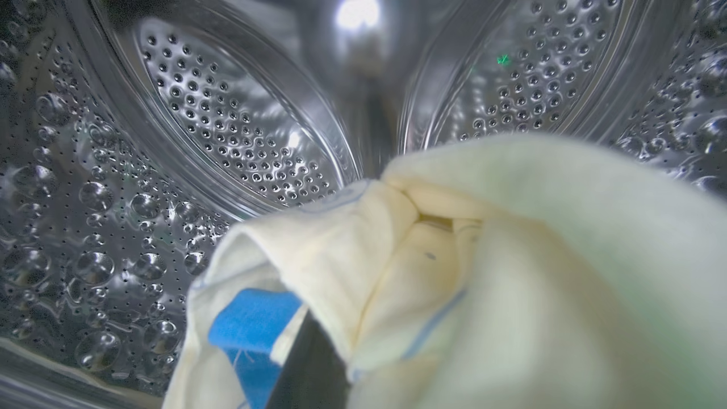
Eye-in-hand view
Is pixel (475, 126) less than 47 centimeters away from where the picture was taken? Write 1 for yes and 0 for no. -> 1
